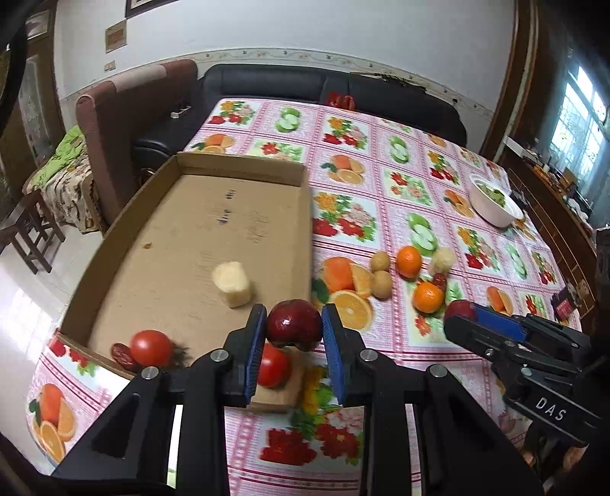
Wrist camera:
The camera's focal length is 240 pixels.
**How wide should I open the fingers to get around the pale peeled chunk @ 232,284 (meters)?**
0.027

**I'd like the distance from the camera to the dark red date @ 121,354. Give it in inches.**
5.4

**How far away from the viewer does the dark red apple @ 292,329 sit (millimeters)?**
109

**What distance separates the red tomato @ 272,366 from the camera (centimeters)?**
15.0

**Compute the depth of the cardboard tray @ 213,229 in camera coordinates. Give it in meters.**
0.264

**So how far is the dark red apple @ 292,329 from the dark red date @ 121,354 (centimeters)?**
14.7

